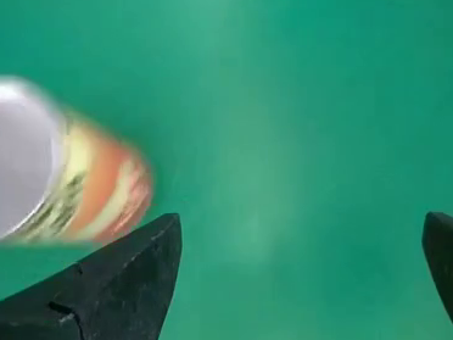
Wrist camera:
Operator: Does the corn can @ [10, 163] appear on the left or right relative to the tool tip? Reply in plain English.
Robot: Pretty sure it's left.
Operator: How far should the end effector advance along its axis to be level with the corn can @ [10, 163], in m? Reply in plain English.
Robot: It's 0.055 metres.
